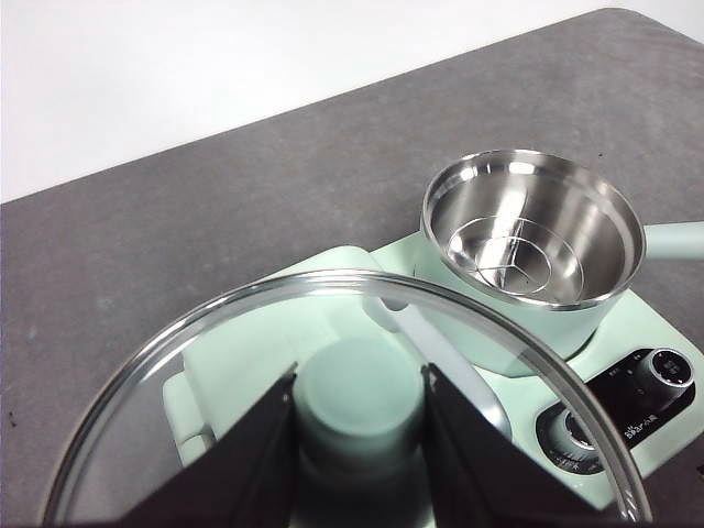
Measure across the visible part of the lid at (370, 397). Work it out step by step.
Actual span ≈ 14.8 cm
Endpoints: (98, 397), (593, 397)
Span in the image = 593 - 98 = 495 px
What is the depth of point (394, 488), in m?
0.10
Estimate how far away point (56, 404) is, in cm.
41.6
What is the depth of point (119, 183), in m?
0.59
